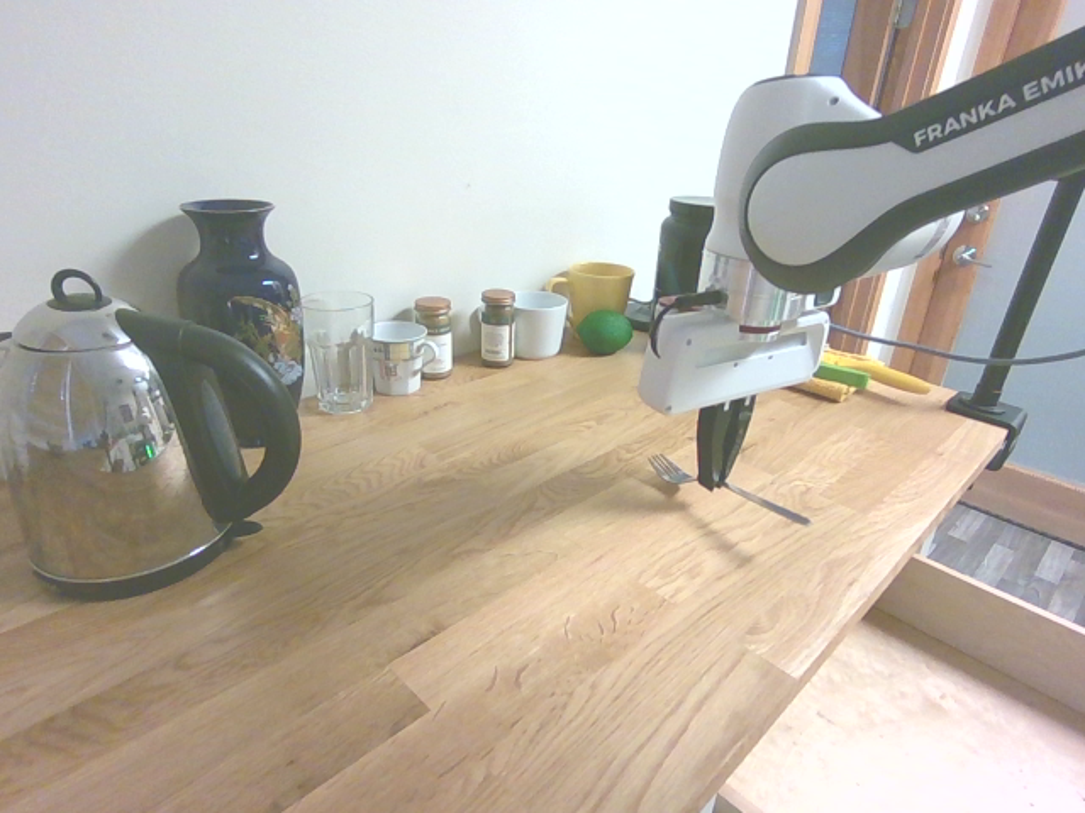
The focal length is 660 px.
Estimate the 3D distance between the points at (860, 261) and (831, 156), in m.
0.062
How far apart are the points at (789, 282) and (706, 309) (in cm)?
12.3
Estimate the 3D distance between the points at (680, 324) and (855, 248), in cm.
16.0
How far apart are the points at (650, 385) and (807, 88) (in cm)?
24.1
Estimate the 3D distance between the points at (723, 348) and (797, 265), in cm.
15.6
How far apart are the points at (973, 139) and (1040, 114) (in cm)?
2.7
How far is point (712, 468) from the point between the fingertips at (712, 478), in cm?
2.4
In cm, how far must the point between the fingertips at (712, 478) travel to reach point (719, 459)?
3.2
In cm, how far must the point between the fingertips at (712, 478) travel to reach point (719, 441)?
5.2
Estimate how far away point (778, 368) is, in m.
0.597
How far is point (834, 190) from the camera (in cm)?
37.1
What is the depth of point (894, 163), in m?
0.354
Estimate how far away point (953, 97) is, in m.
0.334
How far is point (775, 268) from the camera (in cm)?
41.2
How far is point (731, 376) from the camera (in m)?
0.565
